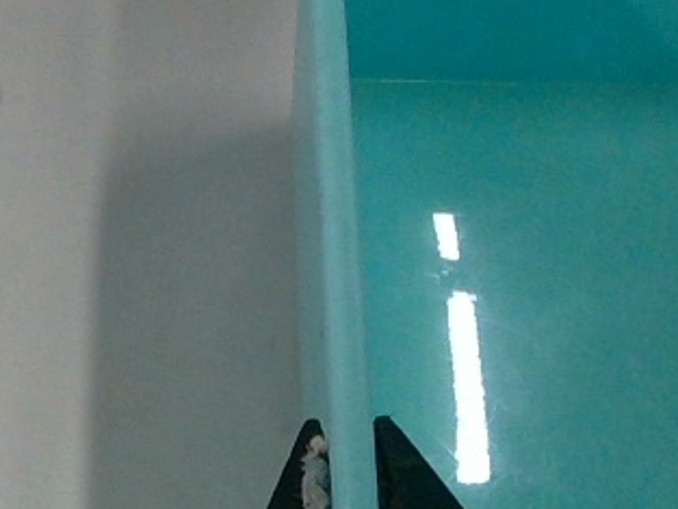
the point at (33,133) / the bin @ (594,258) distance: 5.3 in
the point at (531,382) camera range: 7.4 in
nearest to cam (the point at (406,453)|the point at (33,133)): the point at (406,453)
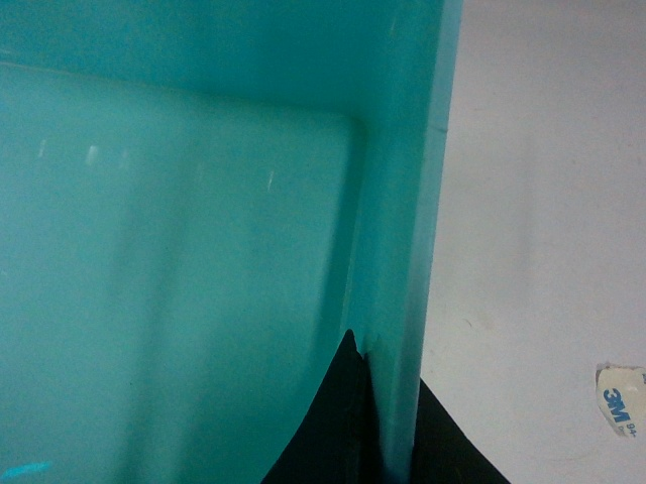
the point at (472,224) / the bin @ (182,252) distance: 5.0 in
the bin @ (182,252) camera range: 6.7 in
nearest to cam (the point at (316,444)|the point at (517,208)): the point at (316,444)
